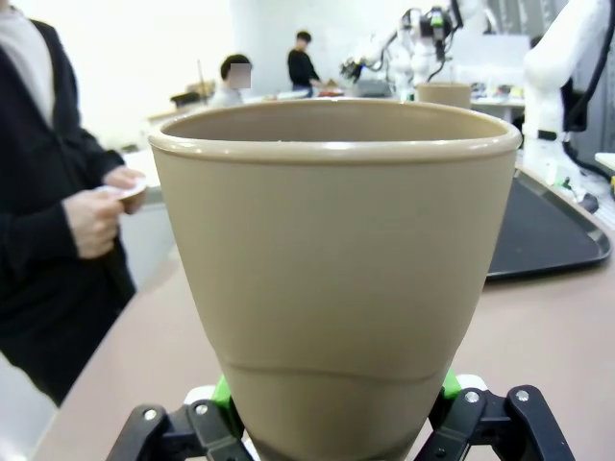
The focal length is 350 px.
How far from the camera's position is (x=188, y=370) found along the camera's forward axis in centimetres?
24.9

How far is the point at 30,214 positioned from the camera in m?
0.361

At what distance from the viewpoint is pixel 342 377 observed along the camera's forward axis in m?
0.070

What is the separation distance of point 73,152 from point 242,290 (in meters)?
0.552

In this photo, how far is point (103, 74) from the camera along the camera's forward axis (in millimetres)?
3812

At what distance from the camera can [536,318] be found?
243 mm

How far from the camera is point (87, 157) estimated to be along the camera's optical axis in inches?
19.58

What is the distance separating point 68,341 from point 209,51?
4.286 m

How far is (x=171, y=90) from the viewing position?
162.51 inches

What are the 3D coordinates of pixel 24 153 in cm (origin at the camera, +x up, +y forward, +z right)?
(11.4, 35.7, -38.6)

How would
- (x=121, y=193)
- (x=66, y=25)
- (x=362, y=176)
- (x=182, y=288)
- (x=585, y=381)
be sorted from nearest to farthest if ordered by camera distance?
1. (x=362, y=176)
2. (x=585, y=381)
3. (x=182, y=288)
4. (x=121, y=193)
5. (x=66, y=25)

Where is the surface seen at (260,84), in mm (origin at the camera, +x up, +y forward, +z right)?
(2235, 4827, -682)

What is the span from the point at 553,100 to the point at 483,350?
0.786 metres

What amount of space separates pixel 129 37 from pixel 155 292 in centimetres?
475.0

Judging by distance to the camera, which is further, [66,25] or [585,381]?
[66,25]

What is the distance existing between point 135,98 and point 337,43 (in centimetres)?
289.6

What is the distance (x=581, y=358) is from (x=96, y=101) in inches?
207.36

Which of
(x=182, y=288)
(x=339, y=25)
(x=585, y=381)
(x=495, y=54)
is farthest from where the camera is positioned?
(x=339, y=25)

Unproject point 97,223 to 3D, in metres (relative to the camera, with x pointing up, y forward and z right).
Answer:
(0.017, 0.397, -0.270)

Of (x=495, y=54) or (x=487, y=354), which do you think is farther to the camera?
(x=495, y=54)

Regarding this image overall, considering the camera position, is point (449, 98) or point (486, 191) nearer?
point (486, 191)

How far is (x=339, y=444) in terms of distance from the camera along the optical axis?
0.085 metres

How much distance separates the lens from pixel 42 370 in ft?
1.326
